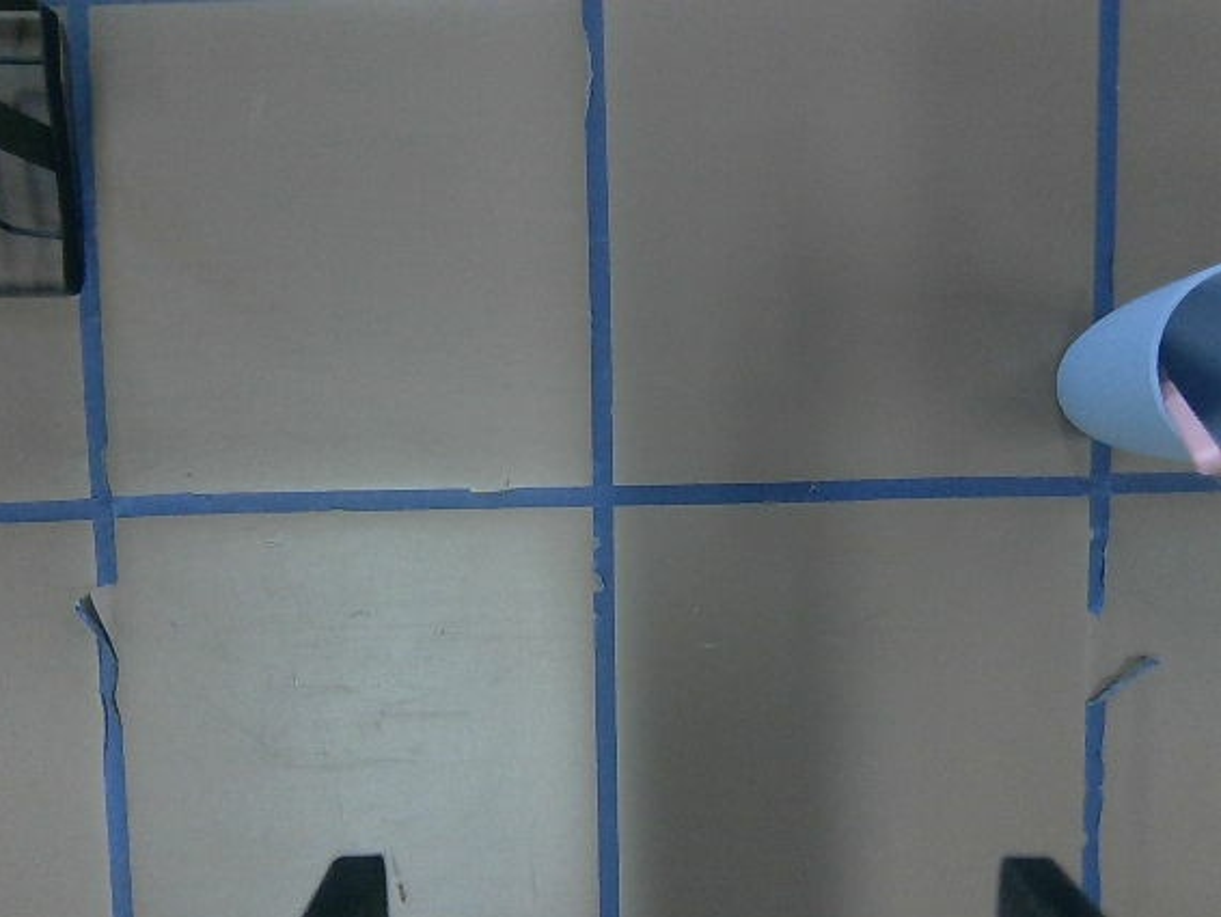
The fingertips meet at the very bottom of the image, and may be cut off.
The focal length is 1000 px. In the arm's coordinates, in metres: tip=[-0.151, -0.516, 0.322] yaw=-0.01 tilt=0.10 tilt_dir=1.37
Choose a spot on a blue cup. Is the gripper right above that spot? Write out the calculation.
Blue cup: pixel (1213, 329)
Where the gripper would land: (627, 627)
Gap right in the picture ≈ 0.260 m
Gap up in the picture ≈ 0.133 m
Picture right, in the arm's axes = (cos(yaw), sin(yaw)) = (cos(-0.01), sin(-0.01)) = (1.000, -0.010)
Picture up, in the arm's axes = (-sin(yaw), cos(yaw)) = (0.010, 1.000)
Move = gap right · picture right + gap up · picture up = 0.260 · (1.000, -0.010) + 0.133 · (0.010, 1.000) = (0.261, 0.130) m
New position = tip + move = (-0.151, -0.516) + (0.261, 0.130) = (0.110, -0.386) m
Length of the move = √(0.261² + 0.130²) = 0.292 m
Lined up (within 0.02 m)? 0.292 ≥ 0.02, so no
